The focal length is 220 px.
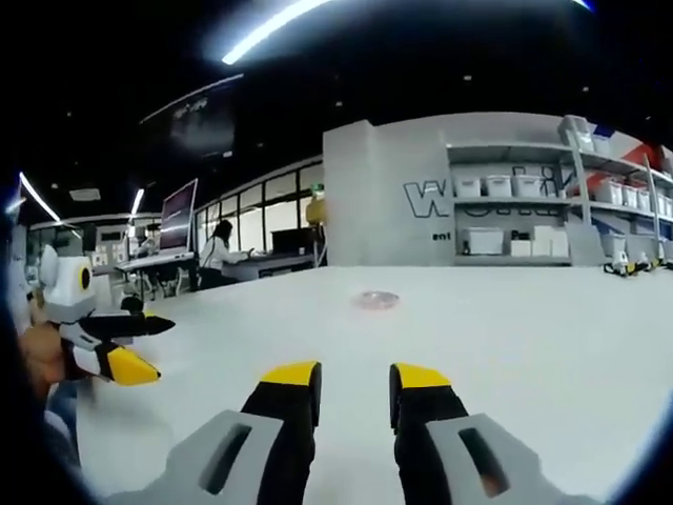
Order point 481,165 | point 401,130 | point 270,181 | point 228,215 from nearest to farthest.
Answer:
point 481,165 < point 401,130 < point 270,181 < point 228,215

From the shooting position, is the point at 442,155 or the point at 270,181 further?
the point at 270,181

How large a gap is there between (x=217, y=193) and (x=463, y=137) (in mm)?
5176

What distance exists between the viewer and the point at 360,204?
282.4cm

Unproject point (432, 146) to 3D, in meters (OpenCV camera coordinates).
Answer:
(1.101, -1.527, 2.527)

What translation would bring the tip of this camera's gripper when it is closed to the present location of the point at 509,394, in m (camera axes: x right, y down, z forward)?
(0.130, 0.061, 0.006)

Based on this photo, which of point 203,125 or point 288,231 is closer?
point 203,125

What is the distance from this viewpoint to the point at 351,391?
0.594 ft

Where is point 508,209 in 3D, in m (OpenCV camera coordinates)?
(1.955, -0.643, 2.188)

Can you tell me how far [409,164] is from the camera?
2699mm

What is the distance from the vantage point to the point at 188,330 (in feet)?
1.004

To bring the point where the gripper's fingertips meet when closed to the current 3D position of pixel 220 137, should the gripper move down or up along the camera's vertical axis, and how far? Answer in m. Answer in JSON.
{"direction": "up", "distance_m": 0.444}

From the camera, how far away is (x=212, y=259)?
2.107 metres

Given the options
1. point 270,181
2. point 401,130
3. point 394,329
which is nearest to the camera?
point 394,329

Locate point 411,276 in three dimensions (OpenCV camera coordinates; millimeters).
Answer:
(234, 53, 819)

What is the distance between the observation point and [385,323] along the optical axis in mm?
357

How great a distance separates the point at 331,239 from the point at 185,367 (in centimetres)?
285.3

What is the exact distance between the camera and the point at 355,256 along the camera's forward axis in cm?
291.4

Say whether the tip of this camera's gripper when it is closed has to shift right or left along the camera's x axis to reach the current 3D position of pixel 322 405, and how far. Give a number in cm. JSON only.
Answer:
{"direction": "left", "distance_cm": 3.4}

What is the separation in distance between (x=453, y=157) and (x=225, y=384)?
274.4cm

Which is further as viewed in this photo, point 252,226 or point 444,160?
point 252,226

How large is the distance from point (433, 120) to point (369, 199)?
4.868 ft

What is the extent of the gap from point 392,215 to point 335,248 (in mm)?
883

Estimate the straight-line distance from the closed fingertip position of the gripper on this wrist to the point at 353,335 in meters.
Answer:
0.196

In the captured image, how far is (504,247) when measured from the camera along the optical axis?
2.190 meters

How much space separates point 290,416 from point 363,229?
2.669m

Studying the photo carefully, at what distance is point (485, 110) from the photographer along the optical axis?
2.074 metres
